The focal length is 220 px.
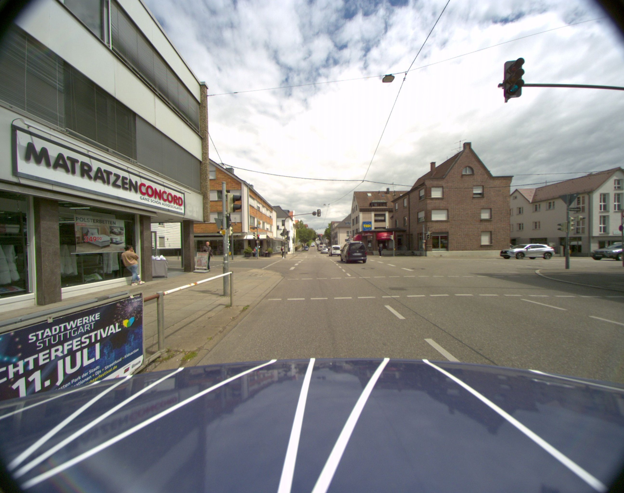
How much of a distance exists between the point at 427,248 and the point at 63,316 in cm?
3121

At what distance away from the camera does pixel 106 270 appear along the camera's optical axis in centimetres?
842

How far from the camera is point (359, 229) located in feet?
173

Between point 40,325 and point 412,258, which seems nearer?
point 40,325

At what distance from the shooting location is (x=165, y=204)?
9.57m

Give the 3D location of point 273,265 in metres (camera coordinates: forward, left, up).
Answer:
(18.73, 3.37, -1.40)

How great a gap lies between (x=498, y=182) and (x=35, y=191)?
38275 mm

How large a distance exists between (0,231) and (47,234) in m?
1.06

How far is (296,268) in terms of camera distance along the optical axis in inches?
647

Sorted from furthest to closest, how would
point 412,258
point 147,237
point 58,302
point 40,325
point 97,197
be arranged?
point 412,258 → point 147,237 → point 97,197 → point 58,302 → point 40,325

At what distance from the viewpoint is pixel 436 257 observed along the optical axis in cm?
2698

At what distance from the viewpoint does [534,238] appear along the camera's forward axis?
3388cm

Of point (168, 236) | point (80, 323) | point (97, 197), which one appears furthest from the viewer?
point (168, 236)

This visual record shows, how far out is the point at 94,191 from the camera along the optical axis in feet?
21.2

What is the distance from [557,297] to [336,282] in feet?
24.4

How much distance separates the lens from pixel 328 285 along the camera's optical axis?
31.0ft

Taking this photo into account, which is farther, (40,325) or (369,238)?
(369,238)

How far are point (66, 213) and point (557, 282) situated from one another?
18.6 m

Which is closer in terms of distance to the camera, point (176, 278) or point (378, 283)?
point (378, 283)

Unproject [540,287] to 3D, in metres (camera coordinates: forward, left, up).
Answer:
(8.41, -8.71, -1.48)

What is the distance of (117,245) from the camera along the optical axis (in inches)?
314

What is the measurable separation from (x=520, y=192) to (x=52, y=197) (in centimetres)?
5036

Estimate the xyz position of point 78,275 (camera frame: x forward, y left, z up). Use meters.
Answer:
(7.34, 7.87, -0.90)
